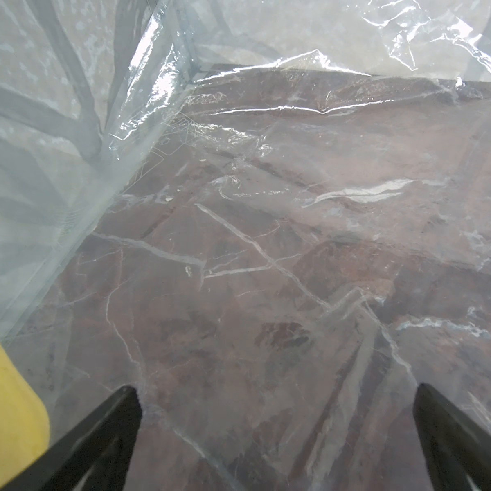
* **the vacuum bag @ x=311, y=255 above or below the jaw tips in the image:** above
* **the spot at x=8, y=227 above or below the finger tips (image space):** above
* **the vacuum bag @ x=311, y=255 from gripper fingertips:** 12cm
